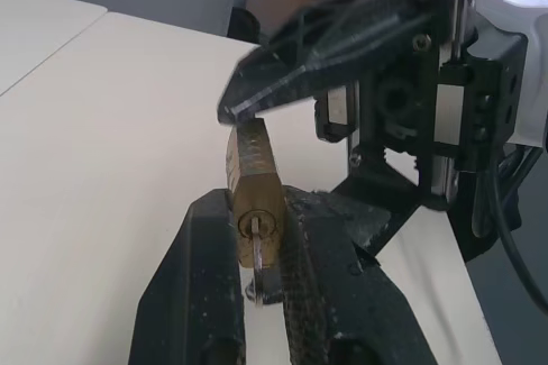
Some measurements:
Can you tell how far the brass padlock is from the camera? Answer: 9.0 cm
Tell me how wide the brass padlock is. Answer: 1.0 cm
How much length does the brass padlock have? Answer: 3.3 cm
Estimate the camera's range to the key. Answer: 9.2 cm
